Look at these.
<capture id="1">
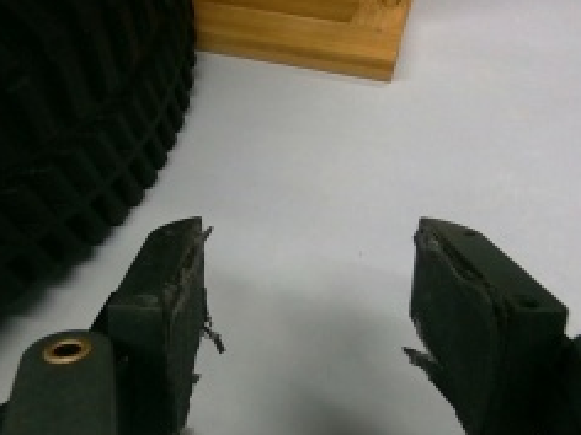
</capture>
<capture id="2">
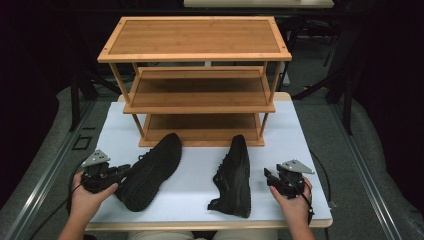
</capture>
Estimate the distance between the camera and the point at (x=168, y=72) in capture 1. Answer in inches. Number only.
7
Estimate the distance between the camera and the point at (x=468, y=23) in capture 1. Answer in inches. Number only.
9
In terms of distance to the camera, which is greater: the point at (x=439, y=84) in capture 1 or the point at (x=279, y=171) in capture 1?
point at (x=439, y=84) in capture 1
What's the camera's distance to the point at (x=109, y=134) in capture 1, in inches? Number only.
6
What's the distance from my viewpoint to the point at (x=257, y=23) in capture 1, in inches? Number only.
8
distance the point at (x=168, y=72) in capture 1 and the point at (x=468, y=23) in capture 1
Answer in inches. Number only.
5
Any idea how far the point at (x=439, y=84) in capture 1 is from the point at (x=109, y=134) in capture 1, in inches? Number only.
5
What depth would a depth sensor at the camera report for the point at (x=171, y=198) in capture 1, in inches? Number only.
7
